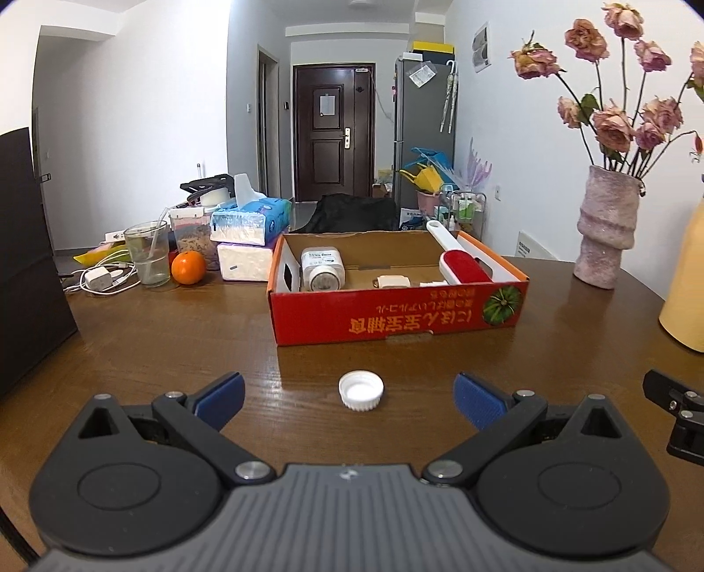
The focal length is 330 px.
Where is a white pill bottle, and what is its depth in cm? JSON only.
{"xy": [322, 269], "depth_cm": 47.9}
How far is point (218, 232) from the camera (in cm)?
51.4
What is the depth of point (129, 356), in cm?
34.4
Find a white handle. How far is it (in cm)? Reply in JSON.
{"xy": [442, 235], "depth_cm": 53.8}
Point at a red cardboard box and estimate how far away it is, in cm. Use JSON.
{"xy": [396, 315], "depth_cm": 37.9}
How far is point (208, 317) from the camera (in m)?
0.435
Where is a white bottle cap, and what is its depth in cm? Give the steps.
Position in the image: (361, 390)
Edge pixels: (338, 390), (383, 390)
Span in pixels = 383 − 338 = 45 px
True span ≈ 4.2 cm
Depth = focal length × true span ÷ span in pixels = 330 × 4.2 ÷ 45 = 30.8 cm
